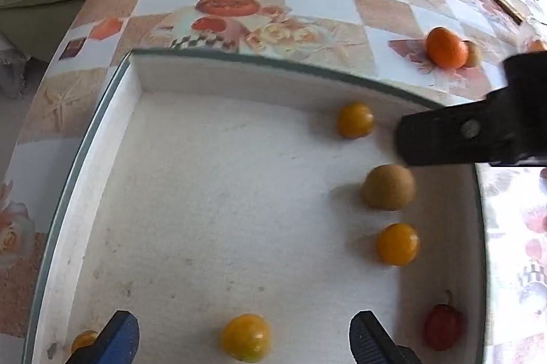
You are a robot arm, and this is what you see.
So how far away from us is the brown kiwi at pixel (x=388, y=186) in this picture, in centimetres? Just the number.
15
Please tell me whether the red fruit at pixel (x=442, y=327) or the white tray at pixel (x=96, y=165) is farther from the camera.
white tray
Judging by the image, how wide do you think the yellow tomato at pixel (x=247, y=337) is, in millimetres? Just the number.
21
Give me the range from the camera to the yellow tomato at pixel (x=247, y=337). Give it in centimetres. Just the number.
13
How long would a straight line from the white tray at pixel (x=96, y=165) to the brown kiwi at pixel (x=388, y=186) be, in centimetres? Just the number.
15
